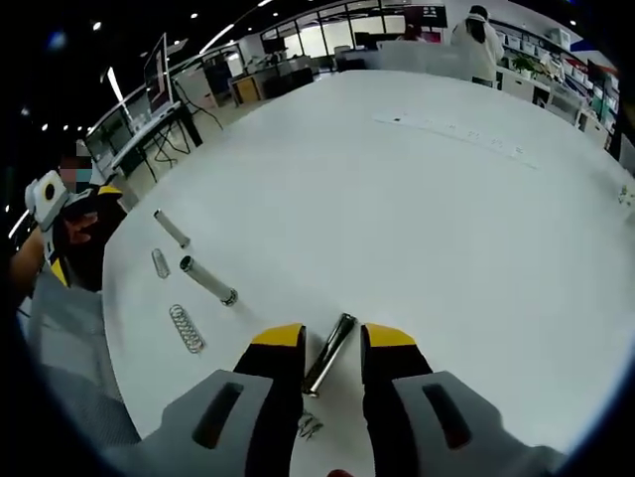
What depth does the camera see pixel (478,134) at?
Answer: 0.252 meters
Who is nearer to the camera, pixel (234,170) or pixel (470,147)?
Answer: Pixel (470,147)
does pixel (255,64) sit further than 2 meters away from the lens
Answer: Yes
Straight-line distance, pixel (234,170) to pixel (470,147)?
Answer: 0.370 meters
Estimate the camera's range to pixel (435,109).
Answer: 0.334 meters
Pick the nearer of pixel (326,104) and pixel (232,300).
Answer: Pixel (232,300)
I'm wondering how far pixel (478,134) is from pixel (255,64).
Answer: 5.583 meters
